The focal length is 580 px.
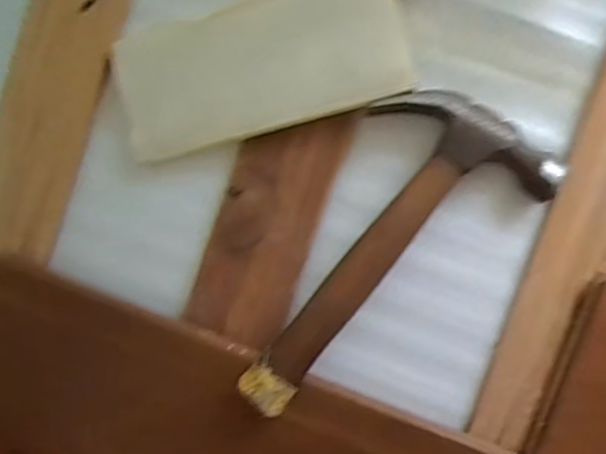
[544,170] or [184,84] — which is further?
[184,84]

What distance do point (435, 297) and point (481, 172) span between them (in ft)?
0.342

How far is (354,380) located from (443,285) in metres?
0.102

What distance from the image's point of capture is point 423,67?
44.6 centimetres

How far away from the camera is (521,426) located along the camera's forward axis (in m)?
0.451

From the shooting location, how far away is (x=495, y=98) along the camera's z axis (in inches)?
17.82

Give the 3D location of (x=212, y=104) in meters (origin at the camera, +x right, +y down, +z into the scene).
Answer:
(-0.074, -0.099, 0.475)

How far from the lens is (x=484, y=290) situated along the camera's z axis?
0.461m

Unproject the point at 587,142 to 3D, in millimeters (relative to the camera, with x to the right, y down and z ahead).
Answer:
(216, -64, 444)

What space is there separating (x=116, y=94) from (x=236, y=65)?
10.1 cm

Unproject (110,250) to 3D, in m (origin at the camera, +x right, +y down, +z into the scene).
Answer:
(-0.152, 0.019, 0.463)

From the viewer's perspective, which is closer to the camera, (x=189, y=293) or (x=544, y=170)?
(x=544, y=170)

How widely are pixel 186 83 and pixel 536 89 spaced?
0.907ft

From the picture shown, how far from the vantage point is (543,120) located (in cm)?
45.1

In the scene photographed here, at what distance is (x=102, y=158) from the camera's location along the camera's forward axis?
46.8 centimetres

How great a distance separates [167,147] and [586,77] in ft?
1.084

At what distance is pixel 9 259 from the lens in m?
0.490

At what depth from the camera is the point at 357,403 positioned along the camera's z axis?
45.8 centimetres

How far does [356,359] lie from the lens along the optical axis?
0.458 metres

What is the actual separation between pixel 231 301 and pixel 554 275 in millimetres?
253
